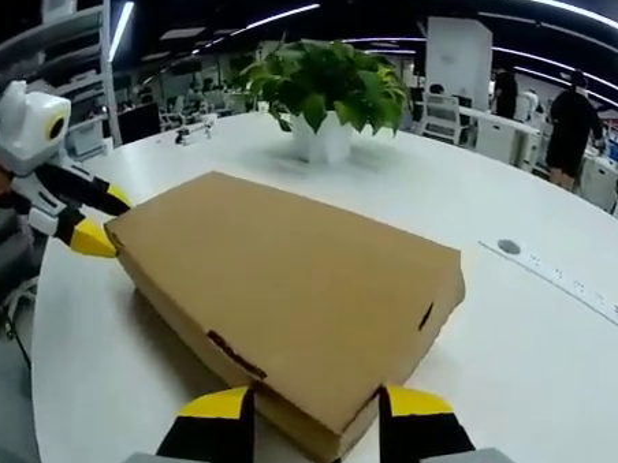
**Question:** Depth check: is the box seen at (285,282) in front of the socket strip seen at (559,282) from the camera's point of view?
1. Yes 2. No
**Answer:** 1

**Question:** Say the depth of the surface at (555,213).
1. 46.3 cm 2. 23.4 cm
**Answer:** 1

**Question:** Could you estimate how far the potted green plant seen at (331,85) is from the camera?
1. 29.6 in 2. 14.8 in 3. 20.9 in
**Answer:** 3

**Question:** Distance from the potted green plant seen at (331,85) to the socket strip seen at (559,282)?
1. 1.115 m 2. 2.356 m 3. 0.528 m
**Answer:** 3

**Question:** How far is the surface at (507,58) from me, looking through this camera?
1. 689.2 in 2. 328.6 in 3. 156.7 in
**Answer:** 3

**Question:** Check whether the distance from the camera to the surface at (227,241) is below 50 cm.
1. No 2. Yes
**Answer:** 2

